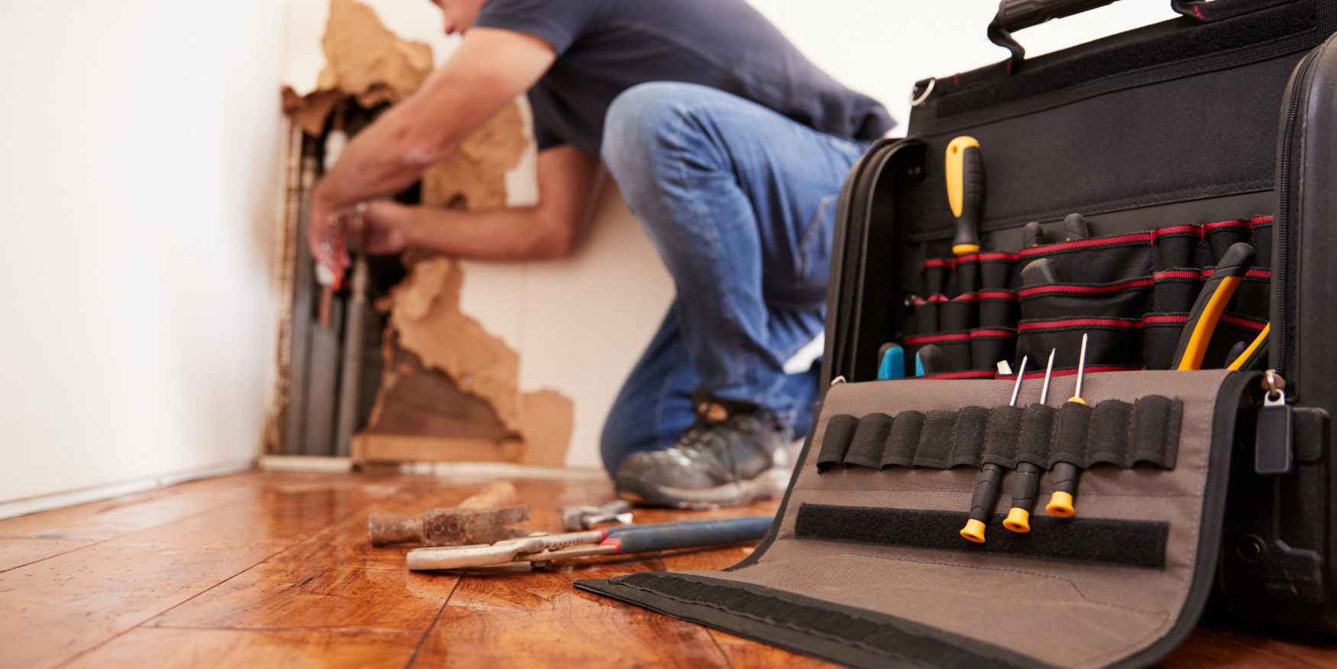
Looking at this picture, how long is the black tool holder row seen at (1010, 435)? Roughly is fine. Approx. 11 inches
Is it the blue handled tool seen at (593, 542) or the screwdriver seen at (988, 483) that's larger? The blue handled tool
please estimate depth for the blue jeans
Roughly is fine. Approx. 57 inches
what is distance of the work boot to the camera
Roughly is fine. Approx. 55 inches
how long is the work boot
Roughly is fine. Approx. 11 inches
